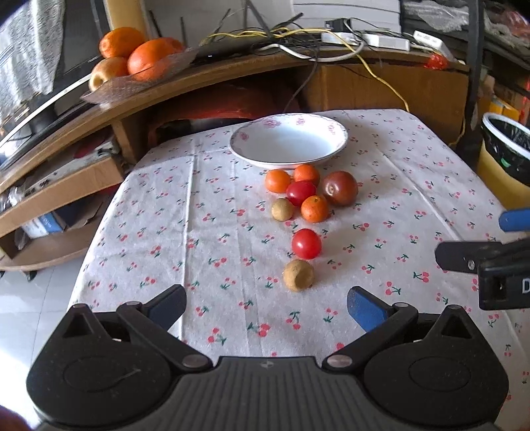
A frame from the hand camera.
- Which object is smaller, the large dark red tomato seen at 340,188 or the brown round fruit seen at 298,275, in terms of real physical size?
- the brown round fruit
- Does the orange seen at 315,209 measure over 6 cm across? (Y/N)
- N
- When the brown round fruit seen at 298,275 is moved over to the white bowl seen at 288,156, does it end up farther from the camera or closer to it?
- farther
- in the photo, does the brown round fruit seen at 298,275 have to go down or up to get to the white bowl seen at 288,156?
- up
